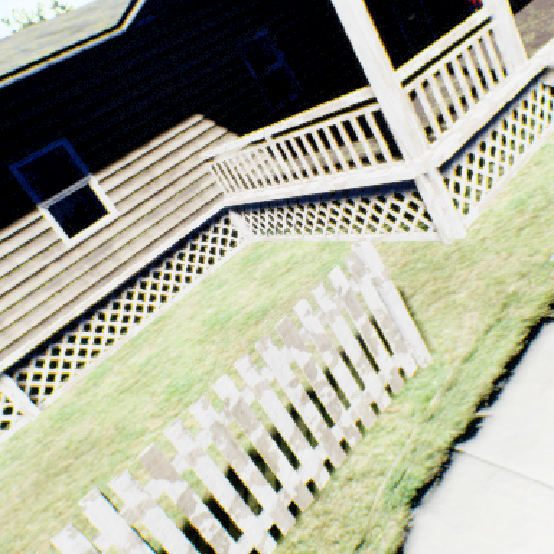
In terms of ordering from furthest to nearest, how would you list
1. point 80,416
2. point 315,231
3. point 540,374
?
1. point 315,231
2. point 80,416
3. point 540,374

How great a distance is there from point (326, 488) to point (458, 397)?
1.20 metres

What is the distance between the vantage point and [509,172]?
612 centimetres

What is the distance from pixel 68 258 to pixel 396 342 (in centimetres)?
602

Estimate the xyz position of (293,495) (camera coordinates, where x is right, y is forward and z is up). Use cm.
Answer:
(11, 342, -153)

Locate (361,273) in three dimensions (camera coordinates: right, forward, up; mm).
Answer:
(662, 3655, 43)

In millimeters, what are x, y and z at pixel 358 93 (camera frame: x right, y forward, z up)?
(928, 5107, 2111)

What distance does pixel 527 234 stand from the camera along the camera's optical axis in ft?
16.2

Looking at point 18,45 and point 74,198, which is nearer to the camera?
point 18,45

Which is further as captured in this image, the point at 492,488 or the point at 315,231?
the point at 315,231

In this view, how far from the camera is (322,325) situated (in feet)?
11.5

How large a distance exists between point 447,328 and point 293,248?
4.07m

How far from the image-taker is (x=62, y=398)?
7.80 m

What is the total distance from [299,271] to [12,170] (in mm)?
4858

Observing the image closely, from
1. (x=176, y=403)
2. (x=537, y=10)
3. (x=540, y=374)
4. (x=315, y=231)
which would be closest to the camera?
(x=540, y=374)

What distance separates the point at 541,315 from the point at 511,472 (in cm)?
144

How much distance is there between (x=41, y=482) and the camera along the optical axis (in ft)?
19.3

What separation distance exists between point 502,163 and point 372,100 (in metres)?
5.36

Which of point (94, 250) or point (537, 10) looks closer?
point (94, 250)

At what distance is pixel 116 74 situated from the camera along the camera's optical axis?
7952mm

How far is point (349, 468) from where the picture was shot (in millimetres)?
3671

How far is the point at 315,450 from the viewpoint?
357cm

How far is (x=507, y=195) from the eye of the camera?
5.84 meters
